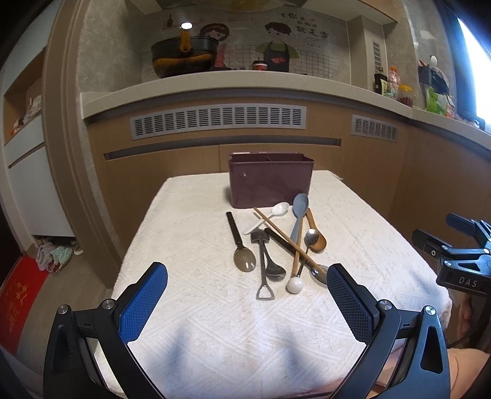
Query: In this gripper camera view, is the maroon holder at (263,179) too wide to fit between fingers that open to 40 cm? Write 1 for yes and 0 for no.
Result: 0
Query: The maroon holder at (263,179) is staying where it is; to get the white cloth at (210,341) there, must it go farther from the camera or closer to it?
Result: farther
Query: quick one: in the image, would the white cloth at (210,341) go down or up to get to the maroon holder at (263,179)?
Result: up
